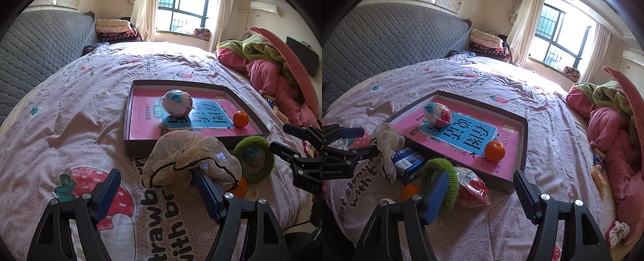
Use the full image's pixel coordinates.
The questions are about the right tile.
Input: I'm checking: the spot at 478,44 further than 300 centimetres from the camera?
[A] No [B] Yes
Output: [A] No
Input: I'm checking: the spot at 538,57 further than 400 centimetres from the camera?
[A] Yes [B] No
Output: [B] No
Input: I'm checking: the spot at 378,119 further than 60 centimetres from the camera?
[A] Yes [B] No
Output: [B] No
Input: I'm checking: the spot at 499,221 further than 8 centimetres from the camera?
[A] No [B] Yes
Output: [B] Yes
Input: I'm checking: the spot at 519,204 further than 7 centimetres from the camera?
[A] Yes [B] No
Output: [A] Yes
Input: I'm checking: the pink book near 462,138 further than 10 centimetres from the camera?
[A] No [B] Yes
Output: [B] Yes
